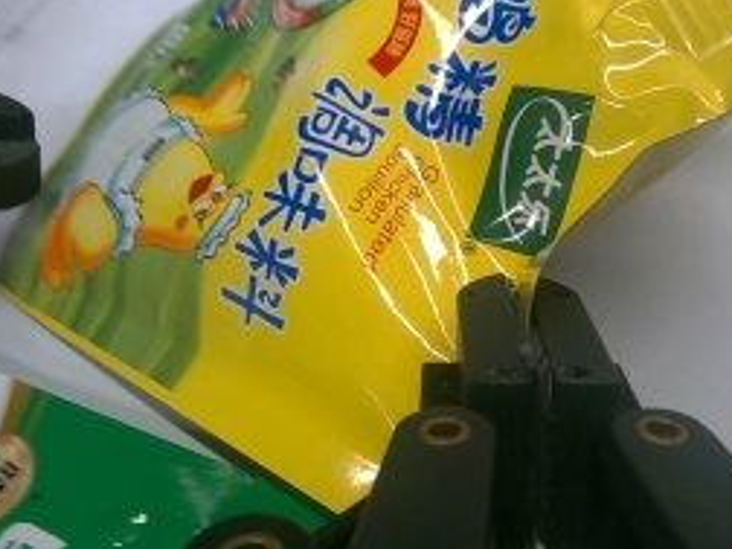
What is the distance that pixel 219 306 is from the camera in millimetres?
140

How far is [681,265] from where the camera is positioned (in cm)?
13.7

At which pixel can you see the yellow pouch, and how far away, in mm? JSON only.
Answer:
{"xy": [323, 193], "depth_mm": 123}

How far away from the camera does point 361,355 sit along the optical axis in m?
0.110

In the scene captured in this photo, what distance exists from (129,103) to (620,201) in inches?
5.63

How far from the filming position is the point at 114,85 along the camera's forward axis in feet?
0.668

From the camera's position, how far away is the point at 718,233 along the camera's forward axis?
137 mm

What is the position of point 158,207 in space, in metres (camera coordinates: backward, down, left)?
(-0.164, -0.016, 0.050)

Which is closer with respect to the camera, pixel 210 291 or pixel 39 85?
pixel 210 291

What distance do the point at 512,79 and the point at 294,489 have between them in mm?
86

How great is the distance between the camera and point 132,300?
165mm

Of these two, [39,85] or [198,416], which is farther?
[39,85]

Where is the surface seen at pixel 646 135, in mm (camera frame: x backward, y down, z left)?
(-92, -21, -43)

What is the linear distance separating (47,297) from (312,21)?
10.5cm

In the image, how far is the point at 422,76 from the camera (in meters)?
0.116

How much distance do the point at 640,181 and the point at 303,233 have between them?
2.47 inches

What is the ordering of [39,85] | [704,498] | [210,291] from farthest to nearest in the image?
1. [39,85]
2. [210,291]
3. [704,498]

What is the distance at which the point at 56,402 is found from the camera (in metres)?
0.168
